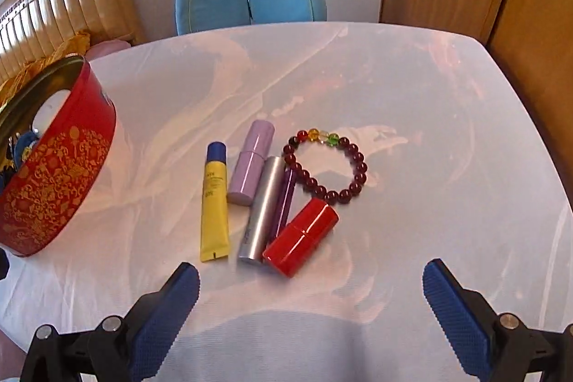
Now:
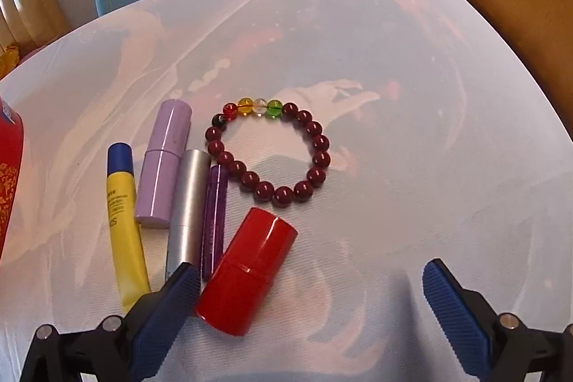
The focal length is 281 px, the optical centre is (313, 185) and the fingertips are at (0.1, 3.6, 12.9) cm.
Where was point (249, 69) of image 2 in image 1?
[317, 107]
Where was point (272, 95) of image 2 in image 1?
[332, 129]
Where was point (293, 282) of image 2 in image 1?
[329, 253]
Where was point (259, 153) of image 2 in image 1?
[319, 167]
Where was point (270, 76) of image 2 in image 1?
[332, 115]
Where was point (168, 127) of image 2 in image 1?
[258, 138]
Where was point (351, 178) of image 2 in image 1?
[378, 193]
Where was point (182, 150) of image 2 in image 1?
[266, 155]
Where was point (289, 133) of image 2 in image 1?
[341, 158]
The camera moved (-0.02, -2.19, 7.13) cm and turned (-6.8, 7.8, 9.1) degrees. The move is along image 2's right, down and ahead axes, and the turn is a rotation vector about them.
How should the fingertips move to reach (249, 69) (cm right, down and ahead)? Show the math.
Match in image 1: (317, 107)
Lens distortion: too large to triangulate
Depth by eye ≈ 18.6 cm
Right of the camera ≈ -4.6 cm
Down from the camera ≈ -8.3 cm
From the fingertips = (right, down, depth) - fingertips = (-4.6, -8.3, 18.6) - (0.1, 3.6, 12.9) = (-4.7, -11.9, 5.7) cm
Would closing now pinch that exact spot? no
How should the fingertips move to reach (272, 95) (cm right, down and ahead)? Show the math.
Match in image 1: (332, 129)
Lens distortion: too large to triangulate
Depth by eye ≈ 17.5 cm
Right of the camera ≈ -2.7 cm
Down from the camera ≈ -5.9 cm
From the fingertips = (right, down, depth) - fingertips = (-2.7, -5.9, 17.5) - (0.1, 3.6, 12.9) = (-2.8, -9.5, 4.6) cm
Would closing now pinch that exact spot? no
